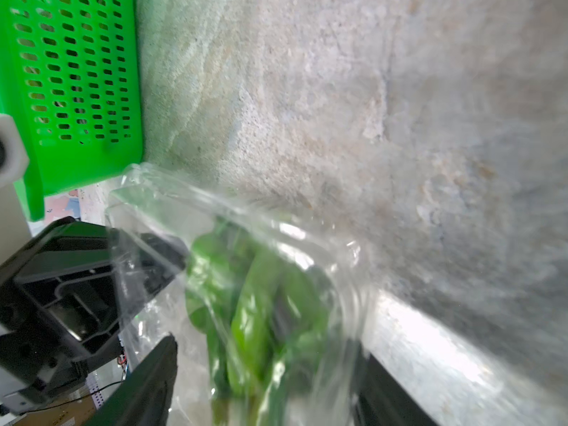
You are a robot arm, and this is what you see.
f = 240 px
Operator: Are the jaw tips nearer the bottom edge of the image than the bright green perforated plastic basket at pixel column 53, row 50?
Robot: Yes.
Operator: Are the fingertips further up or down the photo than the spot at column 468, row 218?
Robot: The fingertips are further down in the photo.
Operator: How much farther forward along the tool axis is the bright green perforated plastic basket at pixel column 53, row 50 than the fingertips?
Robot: 12.0 centimetres forward.
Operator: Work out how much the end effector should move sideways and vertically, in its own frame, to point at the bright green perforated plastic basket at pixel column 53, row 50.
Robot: In gripper coordinates, pointing the fingers straight at the bright green perforated plastic basket at pixel column 53, row 50 calls for a shift of 14.0 centimetres left and 10.7 centimetres up.
